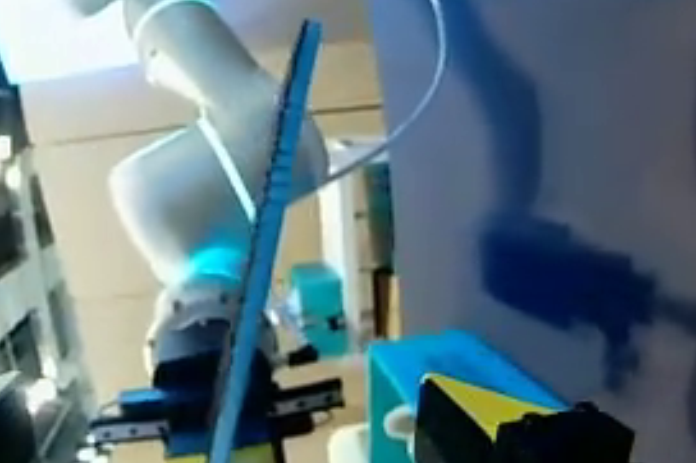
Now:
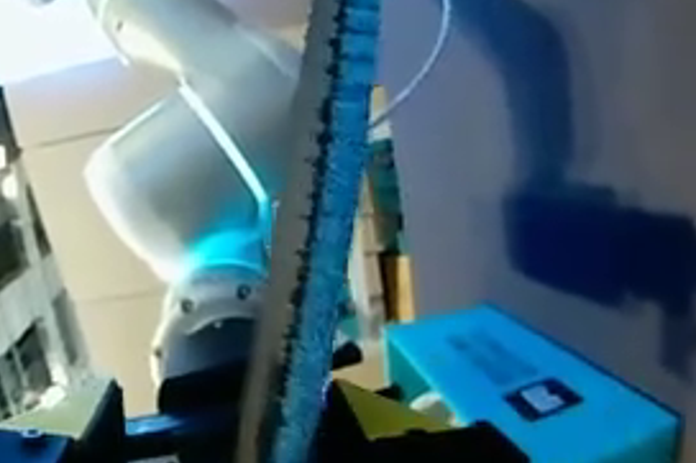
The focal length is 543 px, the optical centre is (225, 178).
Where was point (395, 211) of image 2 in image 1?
[389, 232]
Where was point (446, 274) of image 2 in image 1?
[427, 295]
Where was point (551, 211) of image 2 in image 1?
[517, 243]
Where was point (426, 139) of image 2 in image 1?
[419, 170]
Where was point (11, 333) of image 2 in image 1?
[5, 323]
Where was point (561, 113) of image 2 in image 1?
[532, 159]
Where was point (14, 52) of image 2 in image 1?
[32, 51]
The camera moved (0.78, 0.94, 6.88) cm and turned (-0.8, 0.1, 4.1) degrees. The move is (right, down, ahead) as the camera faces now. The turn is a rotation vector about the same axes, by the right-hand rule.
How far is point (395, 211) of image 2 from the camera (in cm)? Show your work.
Match in image 1: (389, 232)
Lens distortion: small
Corrected for the turn = (389, 232) rotated by (0.8, -0.1, -4.1) degrees = (391, 213)
Disparity in x = 391 - 395 = -4 px, too small to triangulate
Depth ≈ 188.7 cm
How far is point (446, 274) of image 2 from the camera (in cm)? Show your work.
Match in image 1: (427, 295)
Lens distortion: too large to triangulate
Depth ≈ 74.5 cm
